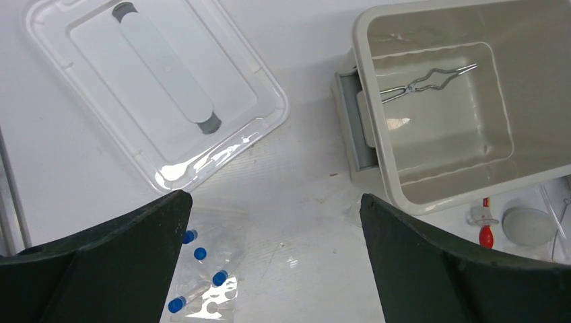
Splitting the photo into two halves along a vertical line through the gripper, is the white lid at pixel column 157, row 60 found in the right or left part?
left
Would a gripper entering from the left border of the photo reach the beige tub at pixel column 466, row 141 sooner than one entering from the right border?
no
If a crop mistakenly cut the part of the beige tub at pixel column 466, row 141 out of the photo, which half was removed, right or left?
right
